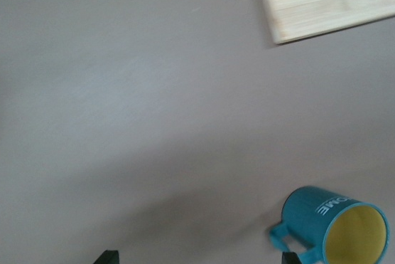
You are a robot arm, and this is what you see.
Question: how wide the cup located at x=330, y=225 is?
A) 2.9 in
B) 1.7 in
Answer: A

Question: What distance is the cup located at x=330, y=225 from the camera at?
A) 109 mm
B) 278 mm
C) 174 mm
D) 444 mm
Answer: B

